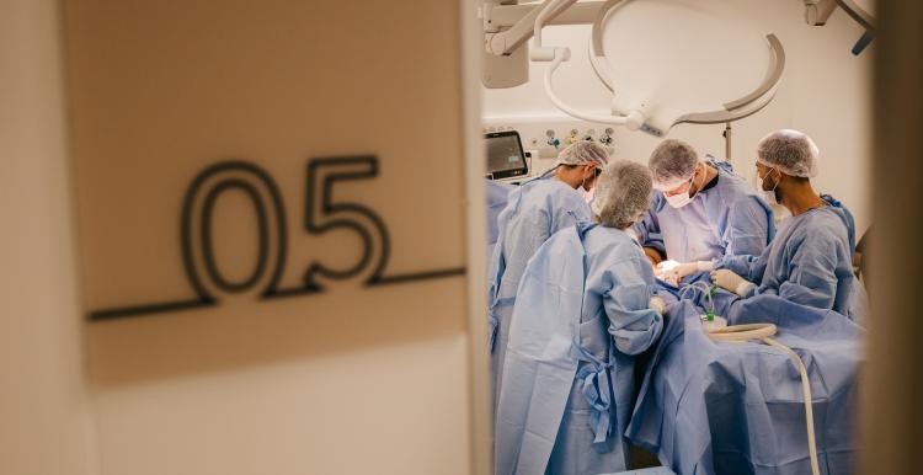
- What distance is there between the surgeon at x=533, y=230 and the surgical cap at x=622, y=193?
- 0.63 m
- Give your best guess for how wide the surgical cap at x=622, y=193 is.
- 0.21 m
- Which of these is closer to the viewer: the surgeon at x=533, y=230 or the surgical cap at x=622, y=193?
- the surgical cap
